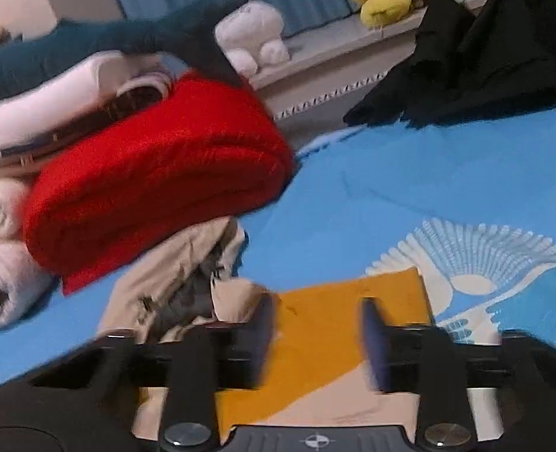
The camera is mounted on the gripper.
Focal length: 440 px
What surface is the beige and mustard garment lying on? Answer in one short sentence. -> It is lying on a blue sheet with a white pattern, which looks like it covers a bed.
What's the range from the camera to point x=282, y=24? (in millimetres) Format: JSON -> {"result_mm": 1265}
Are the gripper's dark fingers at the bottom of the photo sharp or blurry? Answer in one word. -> Blurry
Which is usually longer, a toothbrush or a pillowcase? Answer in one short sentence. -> A pillowcase is usually longer than a toothbrush.
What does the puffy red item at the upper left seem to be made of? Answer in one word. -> Fabric
